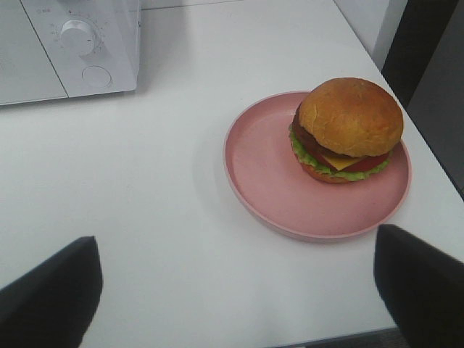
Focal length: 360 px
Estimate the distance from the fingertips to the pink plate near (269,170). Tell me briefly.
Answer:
My estimate: 0.307 meters.
